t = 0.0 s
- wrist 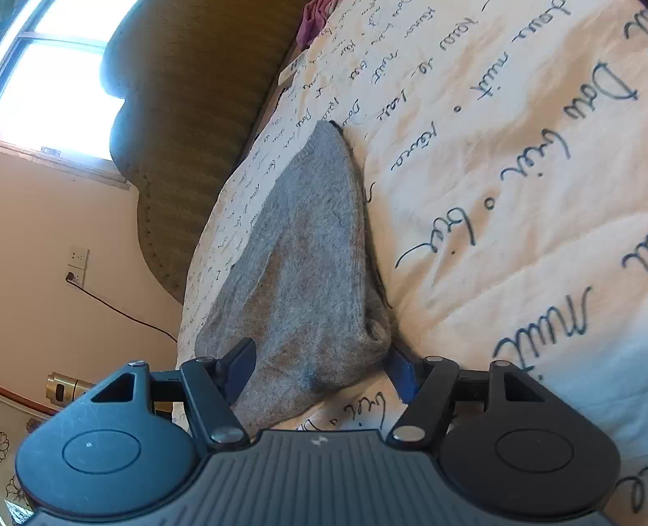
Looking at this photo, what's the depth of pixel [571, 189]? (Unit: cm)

8.5

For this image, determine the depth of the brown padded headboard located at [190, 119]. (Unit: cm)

101.8

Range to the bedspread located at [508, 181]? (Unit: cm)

11.2

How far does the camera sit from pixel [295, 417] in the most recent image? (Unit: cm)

17.5

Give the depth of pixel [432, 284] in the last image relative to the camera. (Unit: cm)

13.8

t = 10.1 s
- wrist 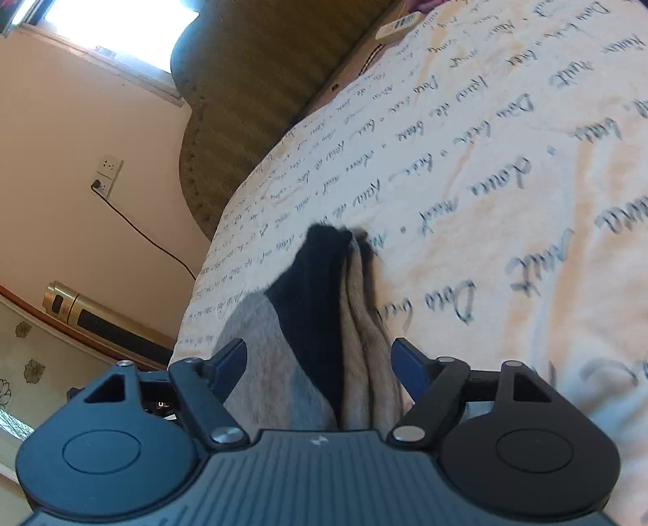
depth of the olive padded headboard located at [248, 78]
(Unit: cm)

91.0

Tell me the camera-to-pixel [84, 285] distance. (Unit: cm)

95.7

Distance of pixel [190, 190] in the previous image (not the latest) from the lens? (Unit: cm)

107.0

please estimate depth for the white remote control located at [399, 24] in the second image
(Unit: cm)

60.0

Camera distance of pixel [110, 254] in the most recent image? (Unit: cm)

97.4

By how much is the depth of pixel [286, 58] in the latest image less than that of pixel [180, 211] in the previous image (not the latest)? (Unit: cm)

15.4

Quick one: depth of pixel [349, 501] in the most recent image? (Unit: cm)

3.8

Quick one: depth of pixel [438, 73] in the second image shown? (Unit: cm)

28.6

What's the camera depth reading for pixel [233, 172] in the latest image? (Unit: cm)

102.8

